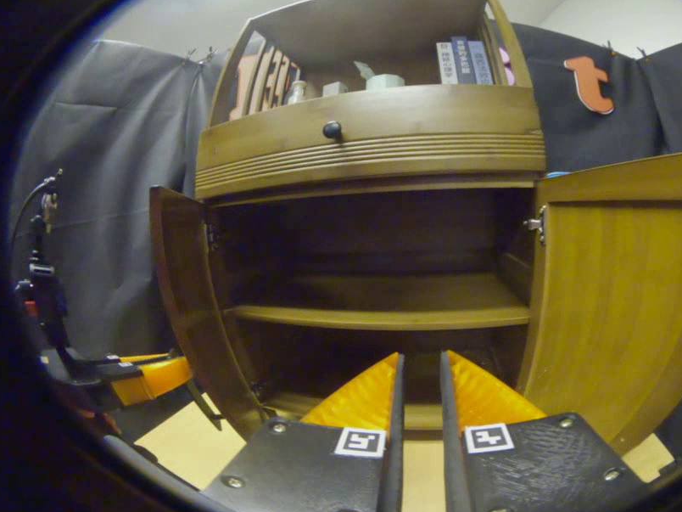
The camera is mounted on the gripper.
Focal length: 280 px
Q: What depth does the camera see the black knob located at (332, 130) at?
A: That's 0.317 m.
Q: In this picture, how far from the camera is the shelf located at (382, 314)?
A: The depth is 0.464 m.
Q: From this vantage point, how far off is pixel (321, 372)?
A: Looks like 0.691 m.
Q: What's the length of the vector from the shelf located at (382, 314) to the black knob located at (332, 130)?
A: They're about 0.341 m apart.
